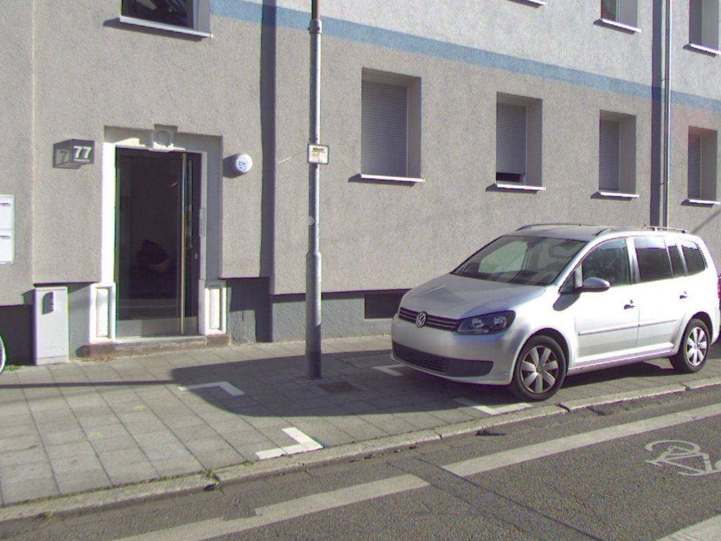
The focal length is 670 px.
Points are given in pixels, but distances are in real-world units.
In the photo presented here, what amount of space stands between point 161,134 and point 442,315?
13.4 ft

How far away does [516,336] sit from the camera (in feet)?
20.2

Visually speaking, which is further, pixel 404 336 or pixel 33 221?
pixel 33 221

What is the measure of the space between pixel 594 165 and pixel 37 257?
354 inches

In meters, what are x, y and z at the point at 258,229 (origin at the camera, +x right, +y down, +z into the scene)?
(-1.32, -0.52, 8.71)

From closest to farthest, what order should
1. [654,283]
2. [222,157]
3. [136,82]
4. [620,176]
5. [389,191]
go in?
1. [654,283]
2. [136,82]
3. [222,157]
4. [389,191]
5. [620,176]

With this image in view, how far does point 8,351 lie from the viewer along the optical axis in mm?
7121

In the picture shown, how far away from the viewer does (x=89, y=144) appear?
24.9 feet

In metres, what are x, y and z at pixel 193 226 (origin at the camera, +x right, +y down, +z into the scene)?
(-2.11, -0.54, 8.59)

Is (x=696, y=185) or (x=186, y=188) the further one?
(x=696, y=185)

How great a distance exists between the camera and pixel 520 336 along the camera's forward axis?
618 cm

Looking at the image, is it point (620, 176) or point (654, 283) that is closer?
point (654, 283)

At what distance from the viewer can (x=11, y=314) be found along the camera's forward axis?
7.33 meters

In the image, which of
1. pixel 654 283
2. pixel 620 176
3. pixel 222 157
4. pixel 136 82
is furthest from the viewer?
pixel 620 176

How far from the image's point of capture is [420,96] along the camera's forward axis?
32.5ft

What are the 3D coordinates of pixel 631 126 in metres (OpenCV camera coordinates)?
(5.17, -2.64, 12.60)

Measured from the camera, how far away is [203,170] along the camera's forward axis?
338 inches

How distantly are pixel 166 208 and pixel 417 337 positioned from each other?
288 inches

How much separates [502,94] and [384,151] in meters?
2.56

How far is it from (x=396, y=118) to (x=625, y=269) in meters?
4.28

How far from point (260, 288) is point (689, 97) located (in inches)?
378

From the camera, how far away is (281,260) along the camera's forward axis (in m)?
8.85

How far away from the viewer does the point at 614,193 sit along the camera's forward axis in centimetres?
1216
